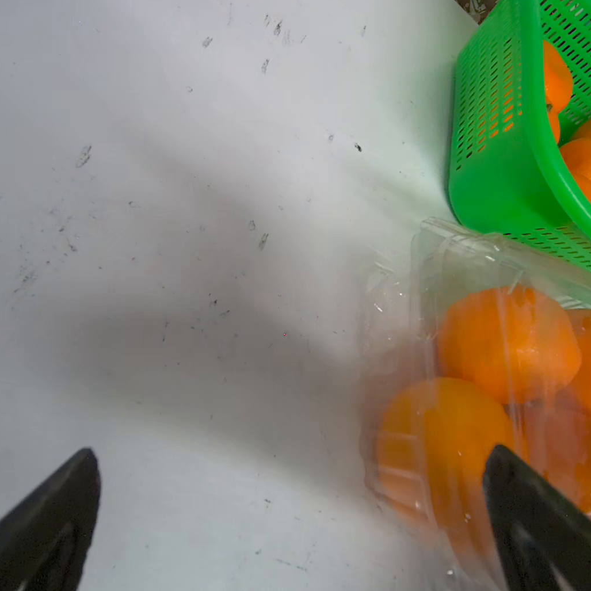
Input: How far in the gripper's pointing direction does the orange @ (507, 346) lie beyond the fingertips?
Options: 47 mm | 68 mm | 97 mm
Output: 97 mm
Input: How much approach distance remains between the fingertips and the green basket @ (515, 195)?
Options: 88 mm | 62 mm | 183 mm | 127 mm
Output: 183 mm
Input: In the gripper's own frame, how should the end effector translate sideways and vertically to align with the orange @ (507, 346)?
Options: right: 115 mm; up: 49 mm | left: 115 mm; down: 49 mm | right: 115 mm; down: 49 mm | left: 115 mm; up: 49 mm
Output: right: 115 mm; down: 49 mm
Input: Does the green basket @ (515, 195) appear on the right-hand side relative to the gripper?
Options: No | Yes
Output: Yes
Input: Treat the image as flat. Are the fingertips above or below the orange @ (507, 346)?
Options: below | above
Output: below
